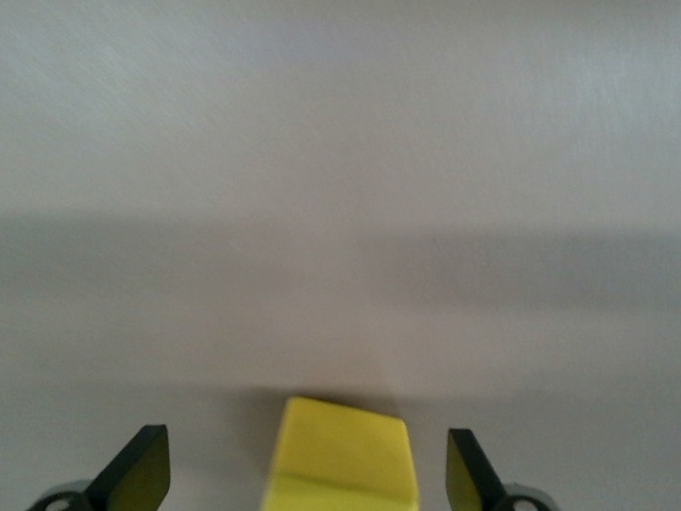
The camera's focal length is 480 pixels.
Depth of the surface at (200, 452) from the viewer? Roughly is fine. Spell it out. Two hundred two millimetres
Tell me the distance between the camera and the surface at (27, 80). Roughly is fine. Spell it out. One hundred seventy-two millimetres
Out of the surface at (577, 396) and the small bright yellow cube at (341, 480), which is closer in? The small bright yellow cube at (341, 480)
